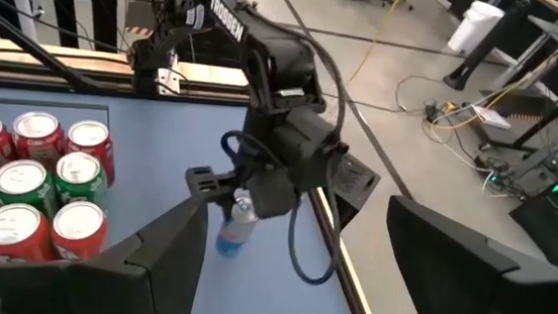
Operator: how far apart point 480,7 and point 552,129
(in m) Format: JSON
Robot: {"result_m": 1.79}
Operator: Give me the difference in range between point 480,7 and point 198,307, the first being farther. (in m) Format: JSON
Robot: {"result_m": 3.30}
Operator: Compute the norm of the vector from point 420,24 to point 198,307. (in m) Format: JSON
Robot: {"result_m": 4.88}
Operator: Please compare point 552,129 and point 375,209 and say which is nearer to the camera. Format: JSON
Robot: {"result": "point 375,209"}
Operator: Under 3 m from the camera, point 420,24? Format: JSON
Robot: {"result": false}
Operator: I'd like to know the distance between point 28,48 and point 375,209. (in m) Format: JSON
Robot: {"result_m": 1.79}
